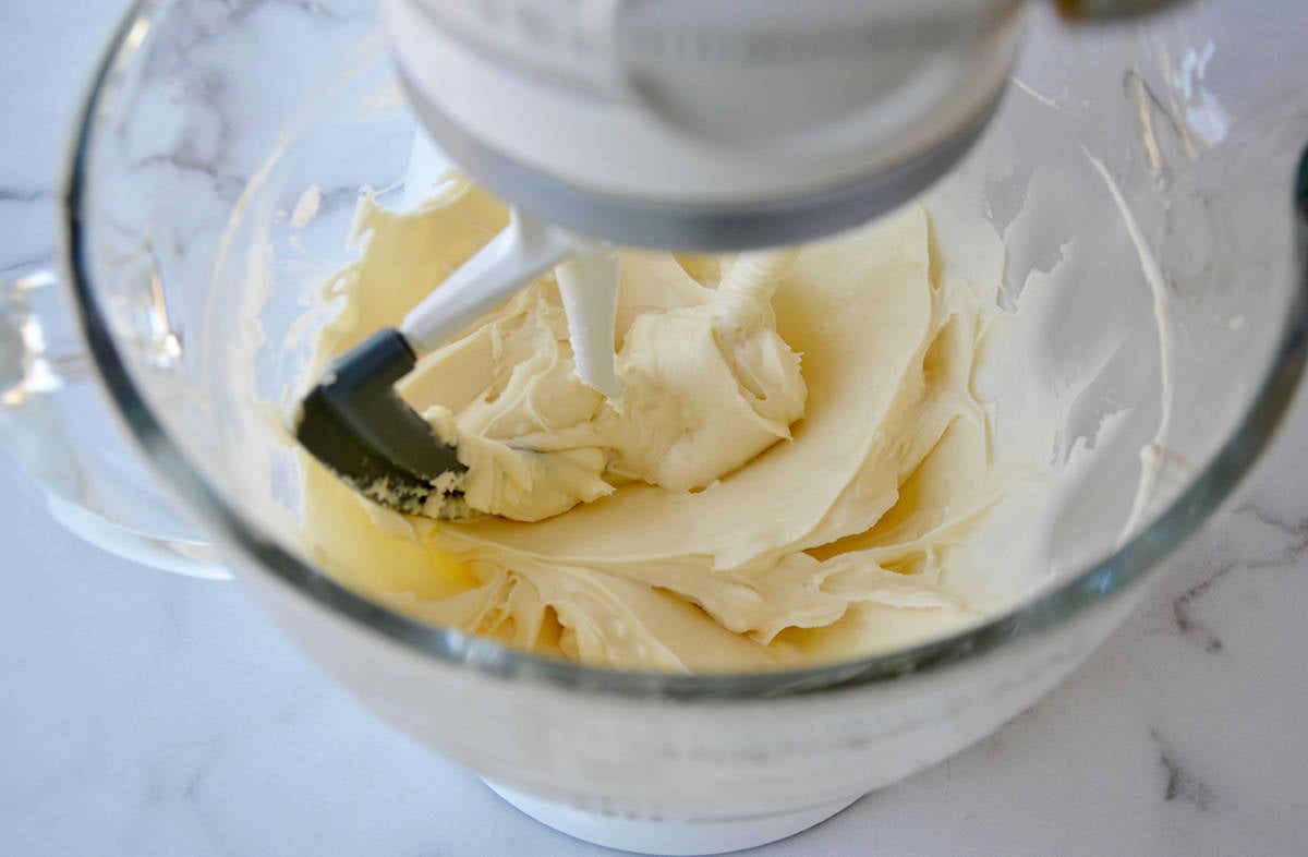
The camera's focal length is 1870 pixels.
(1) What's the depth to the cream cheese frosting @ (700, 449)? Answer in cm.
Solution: Roughly 38.9 cm from the viewpoint.
